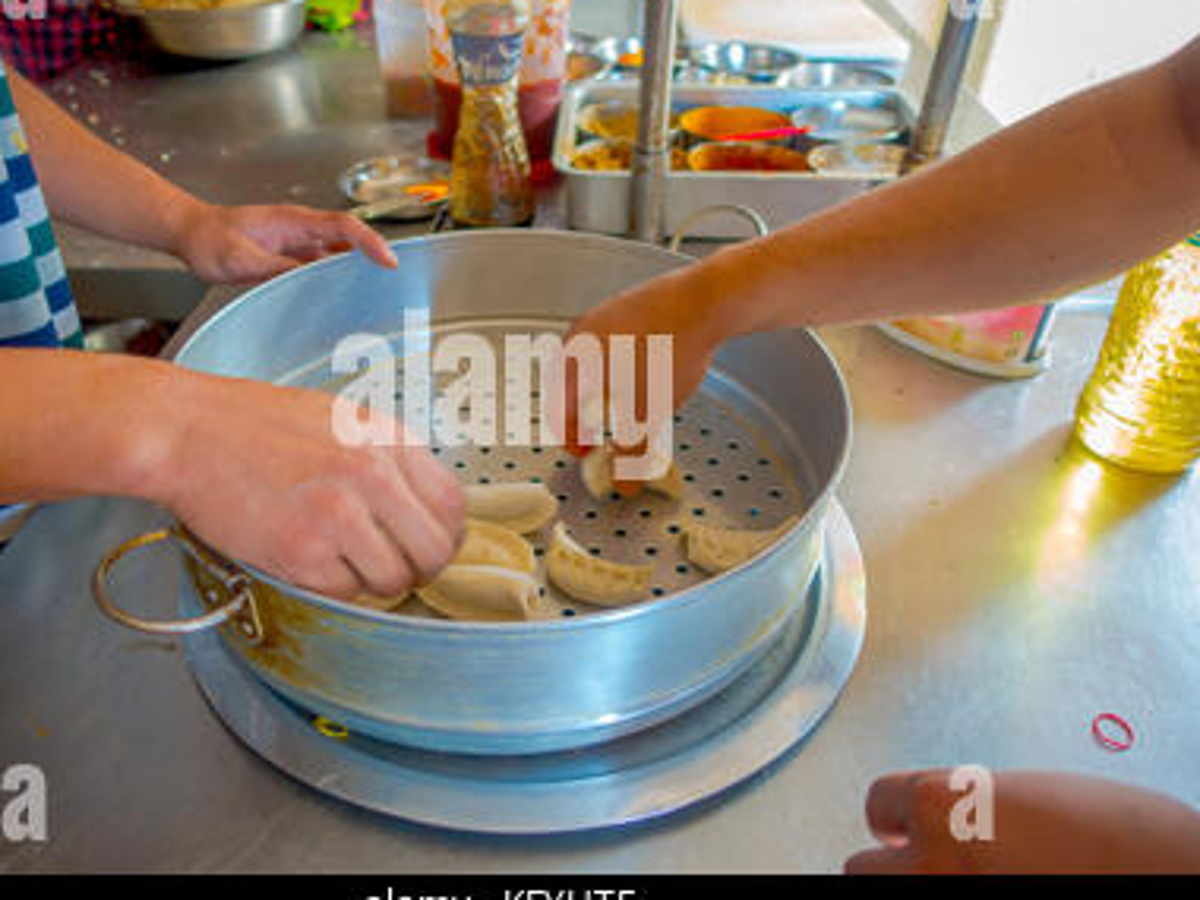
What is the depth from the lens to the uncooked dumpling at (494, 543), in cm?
56.2
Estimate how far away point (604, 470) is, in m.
0.632
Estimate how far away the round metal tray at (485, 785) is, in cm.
46.8
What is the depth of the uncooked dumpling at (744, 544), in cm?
56.1
